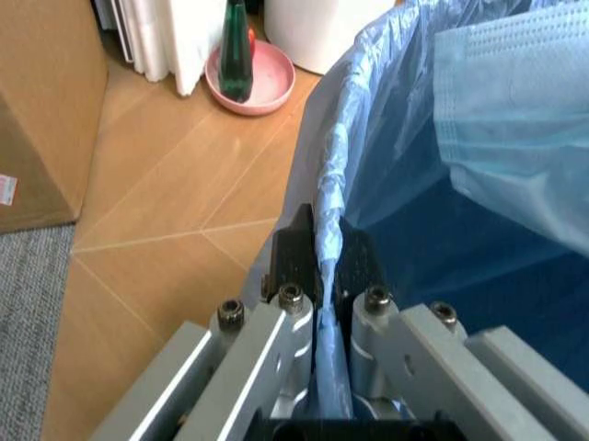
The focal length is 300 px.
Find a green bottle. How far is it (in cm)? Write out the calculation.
Position in the image: (236, 77)
Endpoints: (221, 51), (249, 51)
Size in pixels = 249 - 221 = 28 px
True size: about 6.0 cm
Distance = focal length * true size / size in pixels = 300 * 6.0 / 28 = 64.3 cm
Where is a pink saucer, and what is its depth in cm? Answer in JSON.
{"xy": [272, 66], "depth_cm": 75.9}
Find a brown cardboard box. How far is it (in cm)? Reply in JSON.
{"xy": [51, 55], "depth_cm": 43.9}
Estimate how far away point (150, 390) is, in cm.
6.8
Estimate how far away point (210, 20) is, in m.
0.672
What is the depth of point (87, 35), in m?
0.557
